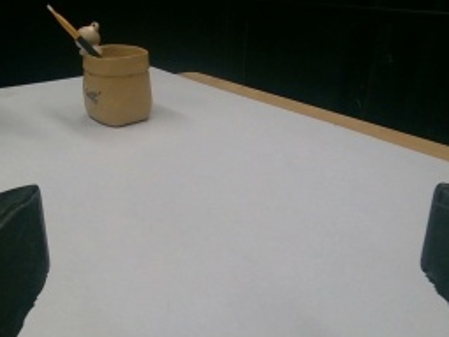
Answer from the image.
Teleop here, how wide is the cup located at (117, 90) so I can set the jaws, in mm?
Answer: 75
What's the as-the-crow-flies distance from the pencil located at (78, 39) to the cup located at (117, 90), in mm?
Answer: 68
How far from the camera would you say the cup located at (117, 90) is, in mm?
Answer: 414
